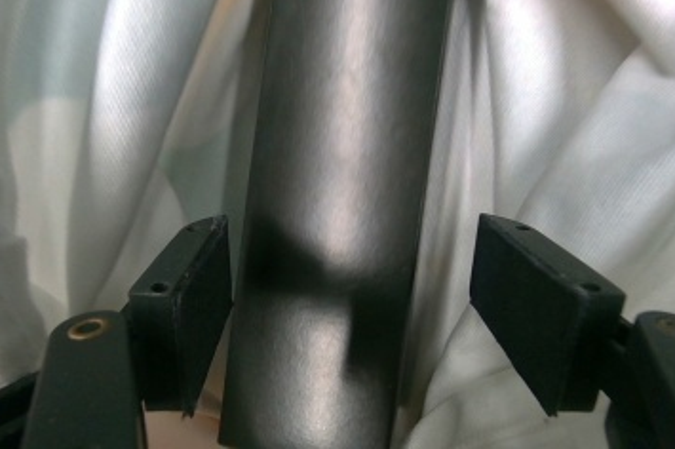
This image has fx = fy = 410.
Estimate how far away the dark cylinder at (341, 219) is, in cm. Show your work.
Real size ≈ 4.0 cm
Edges: (246, 207), (419, 230)
Size in pixels = √((419 − 246)² + (230 − 207)²) = 175 px
Distance from the camera = focal length × real size / size in pixels = 410 × 4.0 / 175 = 9.4 cm
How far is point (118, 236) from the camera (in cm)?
11.5
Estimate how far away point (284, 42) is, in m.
0.095
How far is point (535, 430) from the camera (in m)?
0.109
